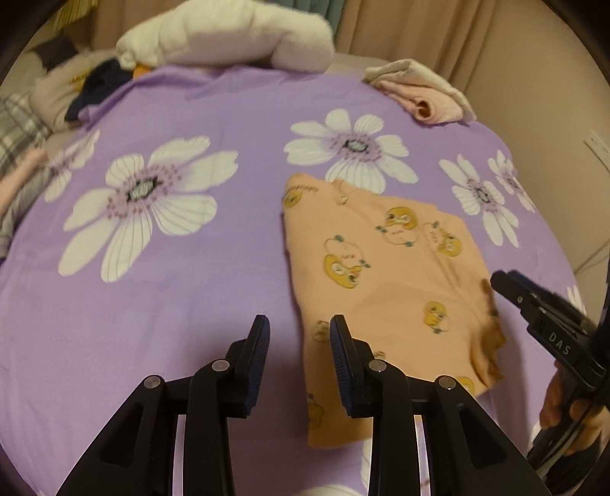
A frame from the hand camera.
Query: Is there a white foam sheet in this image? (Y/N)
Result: N.
Query: Of the two, the point at (165, 379) and the point at (441, 174), which is closest to the camera? Reply in plain English.
Result: That would be the point at (165, 379).
Query: Estimate how far from the lens the point at (253, 332) is. Give it in inches. Reply in plain English.
Result: I'd estimate 4.0 inches.
Query: Could you estimate how far the purple flowered sheet at (190, 275) is from the camera in inches? Reply in plain English.
Result: I'd say 7.4 inches.
